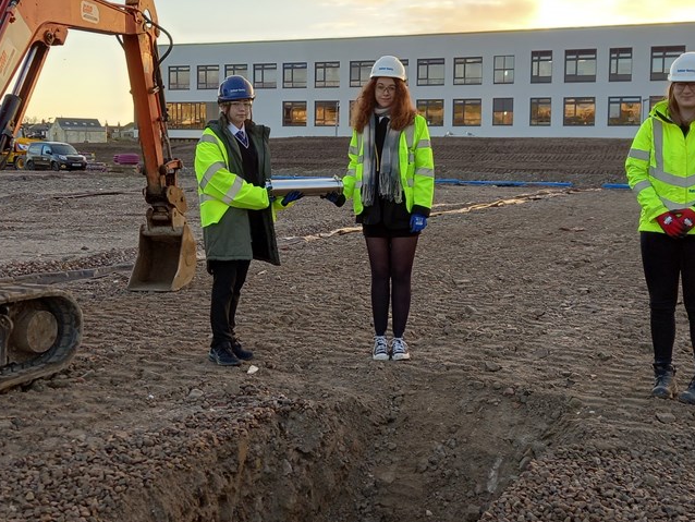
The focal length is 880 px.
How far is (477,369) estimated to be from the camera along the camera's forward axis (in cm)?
616

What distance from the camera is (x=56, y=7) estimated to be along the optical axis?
719cm

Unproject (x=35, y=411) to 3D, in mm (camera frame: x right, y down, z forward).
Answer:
(-1813, 866, 5193)

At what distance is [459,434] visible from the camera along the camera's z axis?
17.2 ft

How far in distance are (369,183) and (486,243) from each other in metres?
7.27

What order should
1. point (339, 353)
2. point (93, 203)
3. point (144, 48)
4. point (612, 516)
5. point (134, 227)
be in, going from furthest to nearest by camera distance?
point (93, 203) → point (134, 227) → point (144, 48) → point (339, 353) → point (612, 516)

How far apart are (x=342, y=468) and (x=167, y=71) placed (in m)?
61.7

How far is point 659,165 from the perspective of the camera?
5.27 metres

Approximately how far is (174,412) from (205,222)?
4.71 ft

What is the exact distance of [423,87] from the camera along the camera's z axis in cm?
5668

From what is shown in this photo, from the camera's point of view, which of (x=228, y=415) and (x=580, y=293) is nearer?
(x=228, y=415)

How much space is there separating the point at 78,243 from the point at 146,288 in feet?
17.1

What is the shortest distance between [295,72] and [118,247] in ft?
160

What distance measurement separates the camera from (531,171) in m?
33.9

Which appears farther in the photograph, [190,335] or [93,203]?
[93,203]

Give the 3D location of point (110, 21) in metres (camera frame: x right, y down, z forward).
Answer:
(-2.22, -2.24, 8.07)

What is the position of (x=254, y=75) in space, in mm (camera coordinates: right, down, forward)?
(-6659, -13247, 61997)

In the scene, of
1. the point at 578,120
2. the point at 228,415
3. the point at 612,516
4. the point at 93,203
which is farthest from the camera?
the point at 578,120

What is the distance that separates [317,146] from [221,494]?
1576 inches

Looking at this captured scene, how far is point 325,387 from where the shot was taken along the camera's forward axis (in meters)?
5.65

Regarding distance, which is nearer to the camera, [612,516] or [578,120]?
[612,516]

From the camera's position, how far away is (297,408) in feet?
17.0

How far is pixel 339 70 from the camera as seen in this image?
59.2 m
